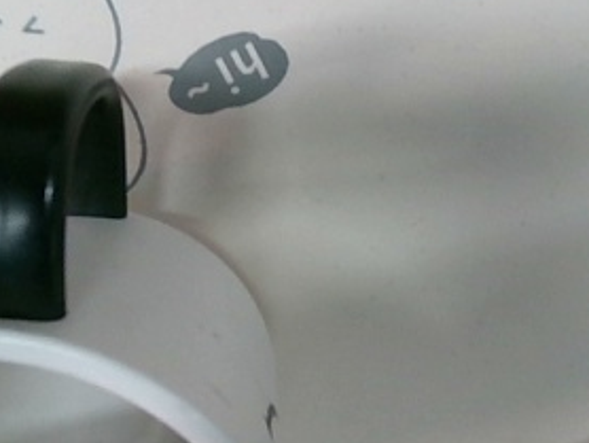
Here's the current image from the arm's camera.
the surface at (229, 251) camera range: 20.0 centimeters.
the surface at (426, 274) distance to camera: 20.5 centimeters.
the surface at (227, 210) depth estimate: 19.7 centimeters.
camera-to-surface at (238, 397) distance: 13.7 centimeters.
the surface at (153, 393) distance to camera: 11.8 centimeters.
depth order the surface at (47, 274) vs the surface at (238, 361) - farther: The surface at (238, 361).
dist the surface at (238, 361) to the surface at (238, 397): 1.6 centimeters.
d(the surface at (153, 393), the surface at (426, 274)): 10.3 centimeters.
